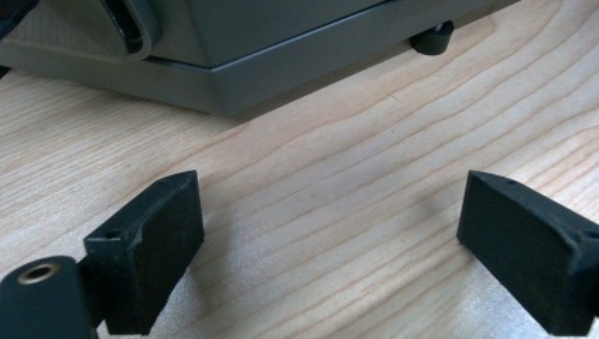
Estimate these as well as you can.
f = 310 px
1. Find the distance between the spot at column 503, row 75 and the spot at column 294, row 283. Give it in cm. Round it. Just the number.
14
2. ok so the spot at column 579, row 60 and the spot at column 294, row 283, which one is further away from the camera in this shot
spot at column 579, row 60
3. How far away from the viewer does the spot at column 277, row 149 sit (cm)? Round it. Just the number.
13
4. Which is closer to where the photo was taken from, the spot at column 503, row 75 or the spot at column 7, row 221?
spot at column 7, row 221
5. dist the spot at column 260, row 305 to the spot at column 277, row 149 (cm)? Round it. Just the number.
6
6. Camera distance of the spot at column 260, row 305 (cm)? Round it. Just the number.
10
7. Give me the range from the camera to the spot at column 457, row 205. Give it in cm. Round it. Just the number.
11
